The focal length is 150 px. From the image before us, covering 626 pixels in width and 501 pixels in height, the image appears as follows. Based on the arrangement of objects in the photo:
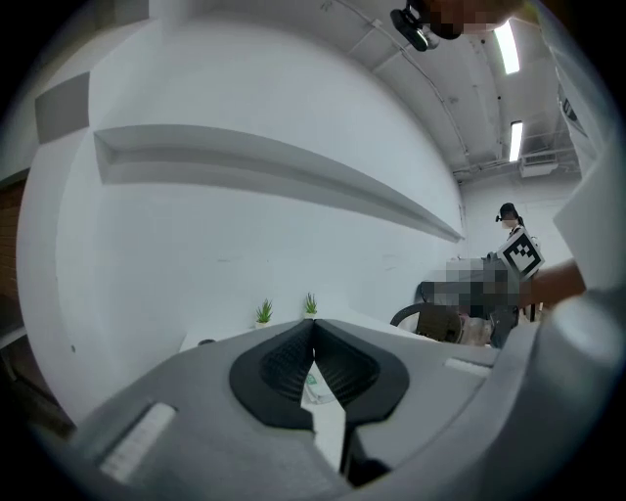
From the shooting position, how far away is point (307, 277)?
701 millimetres

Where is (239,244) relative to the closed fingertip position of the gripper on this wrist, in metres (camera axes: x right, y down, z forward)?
(-0.305, -0.070, 0.442)

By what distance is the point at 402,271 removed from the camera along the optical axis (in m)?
1.178

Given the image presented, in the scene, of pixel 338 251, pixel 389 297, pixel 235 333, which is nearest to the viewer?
pixel 235 333

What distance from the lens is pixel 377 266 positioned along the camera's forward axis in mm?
981

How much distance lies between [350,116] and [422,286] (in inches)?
63.43

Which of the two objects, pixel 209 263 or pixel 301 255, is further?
pixel 301 255

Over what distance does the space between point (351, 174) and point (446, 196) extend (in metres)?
2.282

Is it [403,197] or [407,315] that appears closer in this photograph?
[403,197]

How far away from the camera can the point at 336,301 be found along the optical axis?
789 mm

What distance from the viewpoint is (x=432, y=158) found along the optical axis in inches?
64.41

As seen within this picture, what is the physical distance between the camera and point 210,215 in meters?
0.499

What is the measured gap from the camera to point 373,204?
987 mm

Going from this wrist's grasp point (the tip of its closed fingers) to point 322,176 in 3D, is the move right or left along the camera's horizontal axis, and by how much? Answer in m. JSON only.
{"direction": "right", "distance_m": 0.040}

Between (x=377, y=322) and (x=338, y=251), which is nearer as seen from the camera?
(x=377, y=322)

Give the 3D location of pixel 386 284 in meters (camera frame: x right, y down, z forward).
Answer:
(0.562, 0.277, 1.046)

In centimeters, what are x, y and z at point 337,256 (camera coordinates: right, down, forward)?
(13.4, 4.8, 80.1)

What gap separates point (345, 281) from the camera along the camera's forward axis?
32.51 inches

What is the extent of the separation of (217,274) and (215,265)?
0.114ft

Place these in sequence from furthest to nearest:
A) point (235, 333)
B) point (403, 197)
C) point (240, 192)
1. point (403, 197)
2. point (240, 192)
3. point (235, 333)

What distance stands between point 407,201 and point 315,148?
0.880 metres

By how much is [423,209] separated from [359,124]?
983mm

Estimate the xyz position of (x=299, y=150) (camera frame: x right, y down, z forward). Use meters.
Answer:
(-0.056, -0.399, 0.534)

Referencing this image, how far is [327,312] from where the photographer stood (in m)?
0.749

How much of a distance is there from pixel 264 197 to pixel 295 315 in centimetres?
56.2

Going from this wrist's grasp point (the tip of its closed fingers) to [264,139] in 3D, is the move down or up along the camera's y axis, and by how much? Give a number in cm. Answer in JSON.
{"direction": "up", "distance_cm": 45.6}

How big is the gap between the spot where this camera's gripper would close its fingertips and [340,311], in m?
0.732
